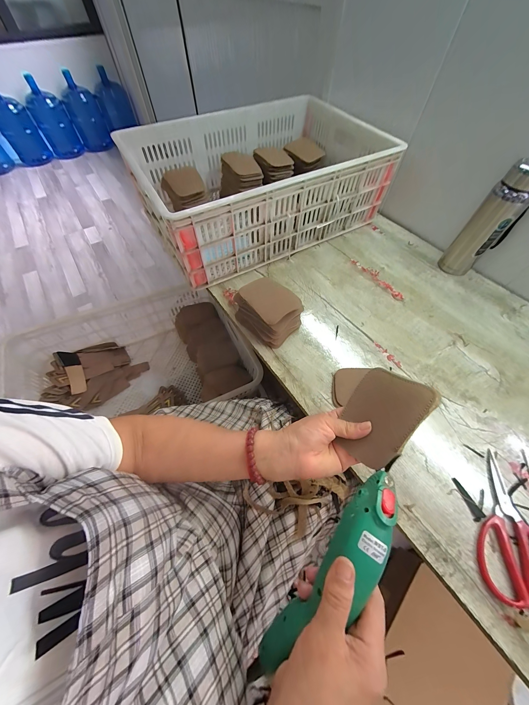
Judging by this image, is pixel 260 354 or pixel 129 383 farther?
pixel 129 383

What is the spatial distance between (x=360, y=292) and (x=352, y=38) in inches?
31.83

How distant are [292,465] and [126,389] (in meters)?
0.728

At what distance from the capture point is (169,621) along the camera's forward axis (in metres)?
0.183

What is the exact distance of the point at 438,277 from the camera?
62.6 centimetres

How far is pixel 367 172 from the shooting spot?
58.2 centimetres

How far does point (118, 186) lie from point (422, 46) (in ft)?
7.618

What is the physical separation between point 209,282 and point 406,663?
1027mm

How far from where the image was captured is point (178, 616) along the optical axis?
206 millimetres

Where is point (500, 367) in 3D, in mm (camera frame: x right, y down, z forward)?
(483, 30, 484)

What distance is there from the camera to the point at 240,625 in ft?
0.995

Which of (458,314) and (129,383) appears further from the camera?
(129,383)

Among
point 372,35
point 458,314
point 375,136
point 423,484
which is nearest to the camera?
point 423,484

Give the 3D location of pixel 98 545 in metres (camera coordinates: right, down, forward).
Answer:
(-0.098, 0.114, 0.140)

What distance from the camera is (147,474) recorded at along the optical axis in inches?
11.36

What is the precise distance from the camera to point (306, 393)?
1.474ft

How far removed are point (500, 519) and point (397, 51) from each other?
4.504 ft

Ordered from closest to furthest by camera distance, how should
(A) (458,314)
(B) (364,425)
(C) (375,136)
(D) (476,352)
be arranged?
1. (B) (364,425)
2. (D) (476,352)
3. (A) (458,314)
4. (C) (375,136)

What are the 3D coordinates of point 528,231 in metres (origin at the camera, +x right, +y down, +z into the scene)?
(0.596, -0.273, 0.535)

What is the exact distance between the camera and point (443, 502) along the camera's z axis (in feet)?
1.183

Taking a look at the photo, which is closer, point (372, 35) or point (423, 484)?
point (423, 484)

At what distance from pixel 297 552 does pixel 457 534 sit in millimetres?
232

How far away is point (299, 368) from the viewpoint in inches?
18.72
